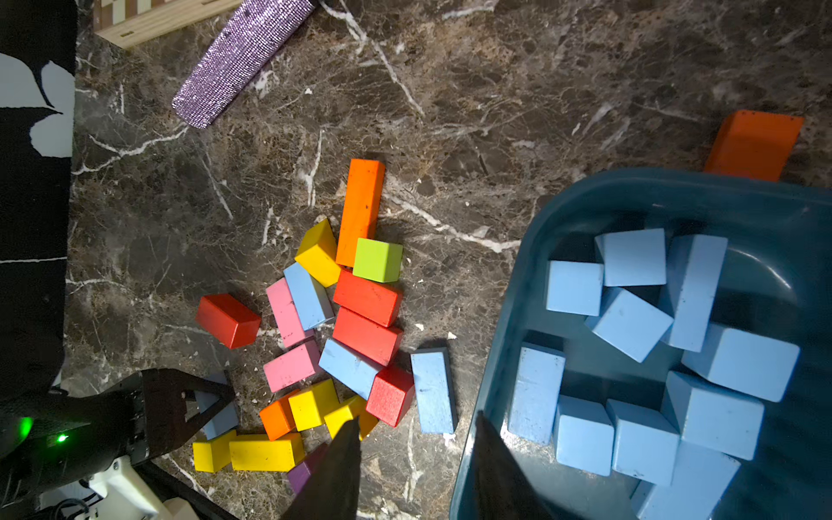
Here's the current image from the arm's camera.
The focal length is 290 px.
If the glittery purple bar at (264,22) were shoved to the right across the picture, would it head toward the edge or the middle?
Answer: the middle
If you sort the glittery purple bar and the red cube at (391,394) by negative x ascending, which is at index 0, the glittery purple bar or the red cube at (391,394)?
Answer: the red cube
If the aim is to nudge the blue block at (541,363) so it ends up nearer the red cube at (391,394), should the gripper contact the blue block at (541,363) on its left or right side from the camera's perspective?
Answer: right
